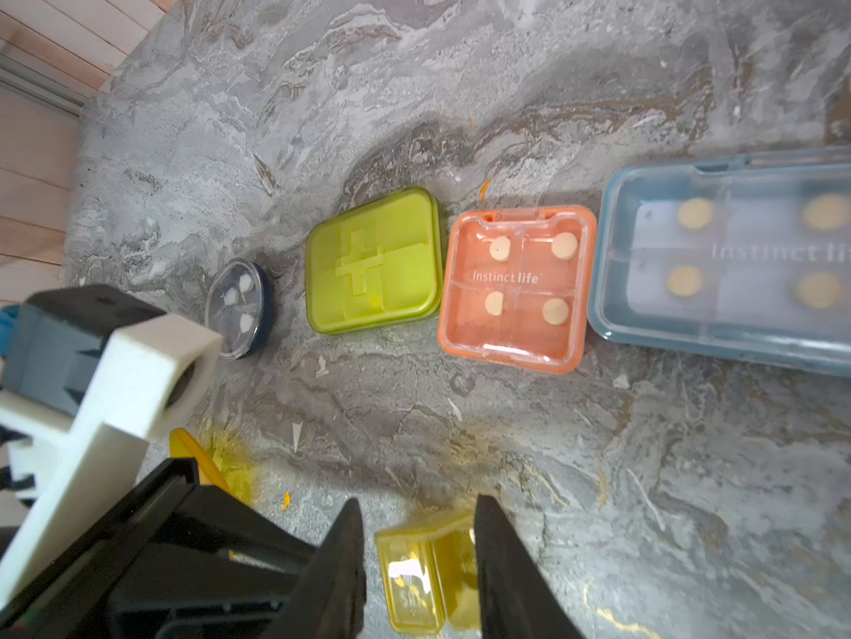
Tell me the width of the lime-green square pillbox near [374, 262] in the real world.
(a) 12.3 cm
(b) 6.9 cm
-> (b) 6.9 cm
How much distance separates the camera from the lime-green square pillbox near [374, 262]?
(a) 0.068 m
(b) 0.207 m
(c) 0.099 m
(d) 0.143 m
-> (b) 0.207 m
